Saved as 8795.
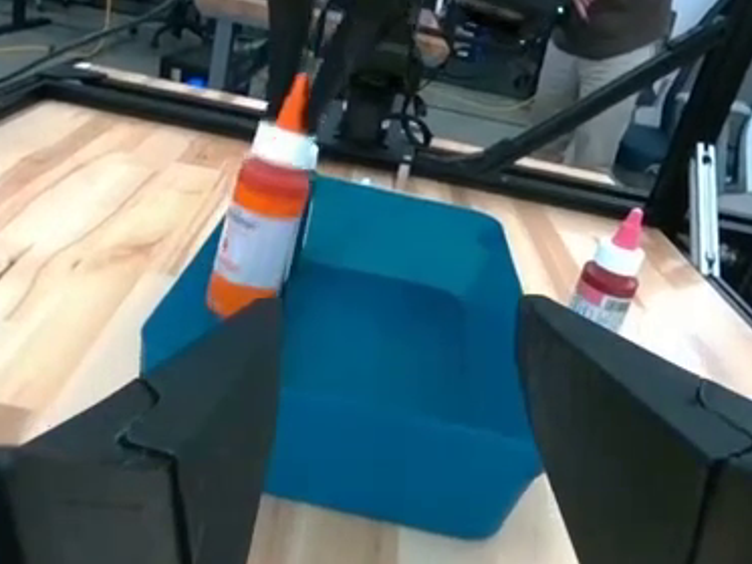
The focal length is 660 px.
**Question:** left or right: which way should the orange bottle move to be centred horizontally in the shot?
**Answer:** right

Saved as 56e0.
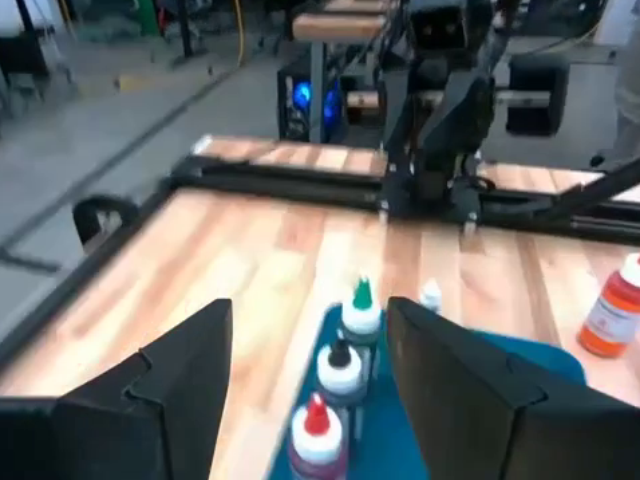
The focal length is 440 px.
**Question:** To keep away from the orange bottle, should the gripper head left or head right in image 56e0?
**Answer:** left

